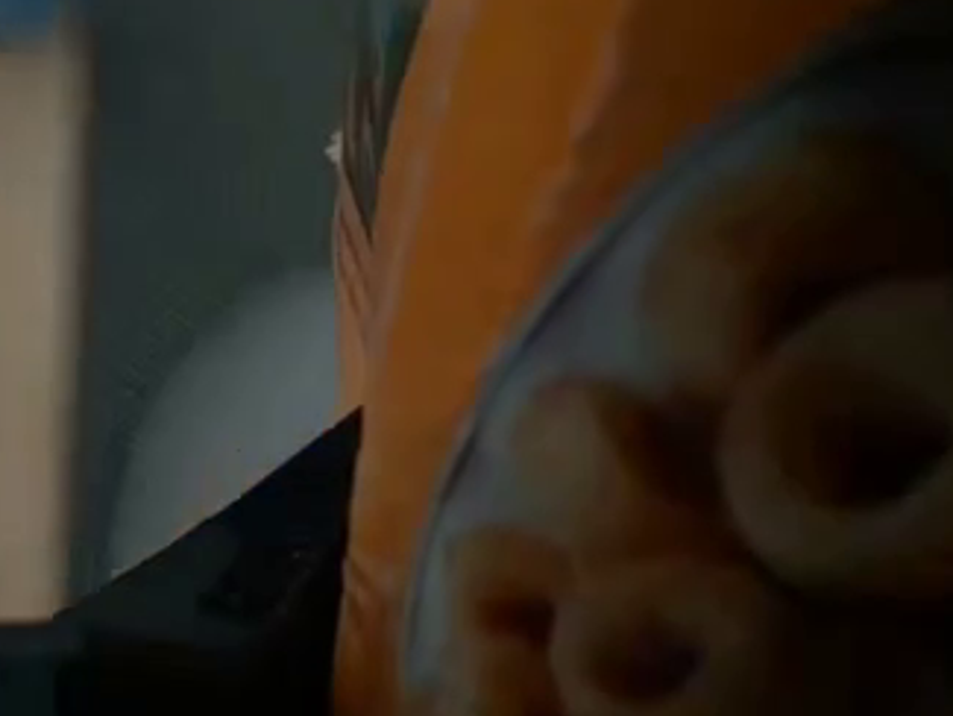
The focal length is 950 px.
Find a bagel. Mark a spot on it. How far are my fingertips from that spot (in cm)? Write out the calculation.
Where the fingertips would meet: at (569, 450), depth ≈ 11.0 cm
Bagel: at (837, 218), depth ≈ 4.9 cm
Forward = object depth - fingertip depth = 4.9 - 11.0 = -6.1 cm
Right of the fingertips ≈ 0.8 cm
Down from the fingertips ≈ -2.2 cm
Total distance = sqrt(forward^2 + right^2 + down^2) = sqrt((-6.1)^2 + 0.8^2 + (-2.2)^2) = 6.5 cm
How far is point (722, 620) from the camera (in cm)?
5.5
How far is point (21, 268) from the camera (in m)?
0.37
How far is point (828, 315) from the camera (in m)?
0.05
